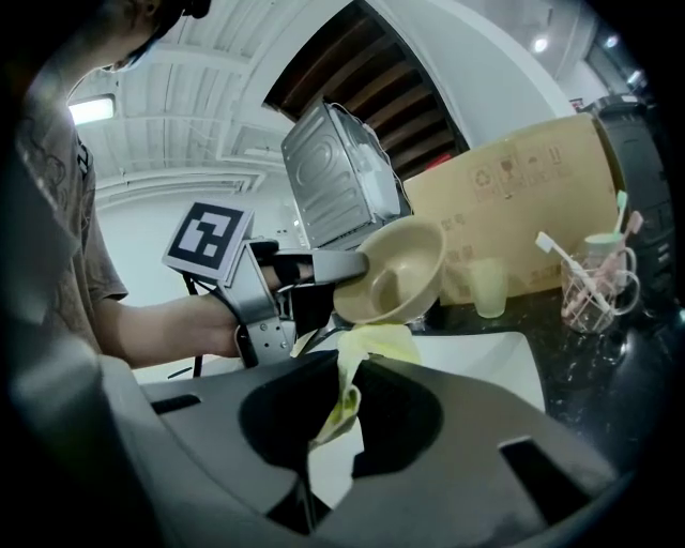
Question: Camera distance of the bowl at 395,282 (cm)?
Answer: 17.6 cm.

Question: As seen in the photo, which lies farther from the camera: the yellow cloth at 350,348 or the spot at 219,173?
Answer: The spot at 219,173.

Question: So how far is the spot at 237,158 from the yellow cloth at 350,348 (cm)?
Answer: 227.8 cm.

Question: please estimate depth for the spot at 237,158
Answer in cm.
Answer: 144.8 cm.

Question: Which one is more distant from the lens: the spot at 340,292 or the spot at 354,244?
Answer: The spot at 354,244.

